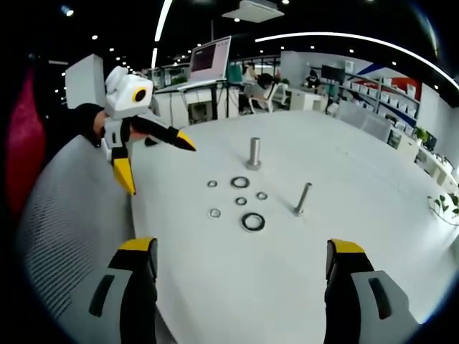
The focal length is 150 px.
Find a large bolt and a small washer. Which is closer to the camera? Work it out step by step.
Large bolt: pixel (254, 164), depth ≈ 31.7 cm
Small washer: pixel (238, 182), depth ≈ 28.4 cm
Compare the depths: 28.4 < 31.7
Answer: small washer
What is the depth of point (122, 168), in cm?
14.7
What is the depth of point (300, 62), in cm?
297.7
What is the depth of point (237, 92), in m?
2.032
